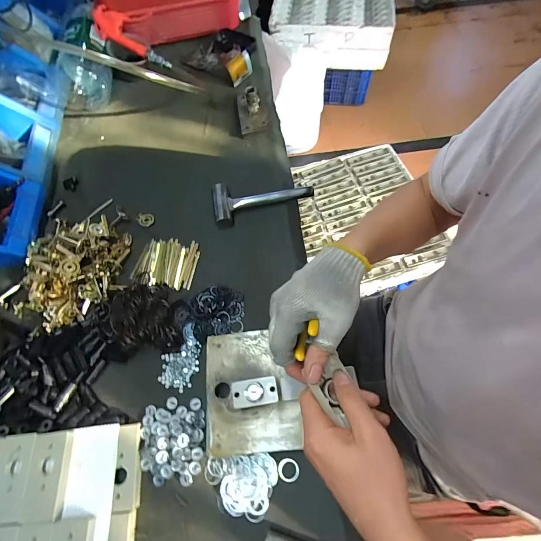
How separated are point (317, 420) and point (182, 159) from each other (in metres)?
0.523

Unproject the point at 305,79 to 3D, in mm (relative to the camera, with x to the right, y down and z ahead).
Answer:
(150, -830, 1322)

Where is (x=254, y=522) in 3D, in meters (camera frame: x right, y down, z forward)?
(-0.018, 0.295, 0.357)

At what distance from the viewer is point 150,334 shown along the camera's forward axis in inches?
17.97

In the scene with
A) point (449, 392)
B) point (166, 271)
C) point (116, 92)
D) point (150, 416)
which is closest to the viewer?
point (449, 392)

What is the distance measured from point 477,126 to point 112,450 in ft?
1.860

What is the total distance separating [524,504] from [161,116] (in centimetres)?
87.6

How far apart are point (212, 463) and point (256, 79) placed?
74.4 cm

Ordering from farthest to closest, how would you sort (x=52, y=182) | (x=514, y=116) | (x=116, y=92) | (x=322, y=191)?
1. (x=322, y=191)
2. (x=116, y=92)
3. (x=52, y=182)
4. (x=514, y=116)

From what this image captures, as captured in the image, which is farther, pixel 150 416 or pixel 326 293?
pixel 150 416

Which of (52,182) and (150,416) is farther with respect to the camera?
(52,182)

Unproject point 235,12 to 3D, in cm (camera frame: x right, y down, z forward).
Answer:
(-8.8, -64.4, 75.8)

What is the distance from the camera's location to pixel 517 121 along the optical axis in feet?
0.828

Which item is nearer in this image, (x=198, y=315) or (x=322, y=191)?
(x=198, y=315)

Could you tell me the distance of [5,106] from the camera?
56.7cm

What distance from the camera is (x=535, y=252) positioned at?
240 millimetres

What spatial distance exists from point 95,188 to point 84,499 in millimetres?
506

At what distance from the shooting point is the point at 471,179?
1.033ft

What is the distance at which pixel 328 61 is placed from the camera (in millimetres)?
1374

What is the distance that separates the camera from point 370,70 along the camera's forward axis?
1.521 metres

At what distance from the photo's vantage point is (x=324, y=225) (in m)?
0.981

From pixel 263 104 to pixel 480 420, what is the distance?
635 millimetres

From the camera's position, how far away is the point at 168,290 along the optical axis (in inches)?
19.26
